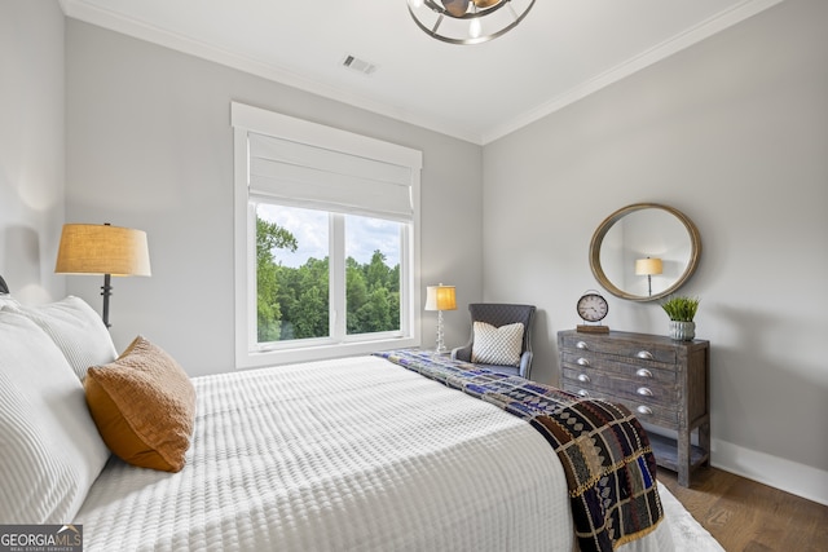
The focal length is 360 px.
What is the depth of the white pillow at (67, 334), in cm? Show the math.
Edge pixels: (12, 307), (84, 378)
True size ≈ 32.2 cm
Size in the image = sqrt((84 - 12)^2 + (378 - 307)^2) = 101 px
Depth = focal length * true size / size in the image = 360 * 32.2 / 101 = 114.8 cm
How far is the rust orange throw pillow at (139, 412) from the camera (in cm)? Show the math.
Edge pixels: (141, 335), (141, 468)
True size ≈ 34.3 cm
Size in the image = 468 - 335 = 133 px
Depth = focal length * true size / size in the image = 360 * 34.3 / 133 = 92.8 cm
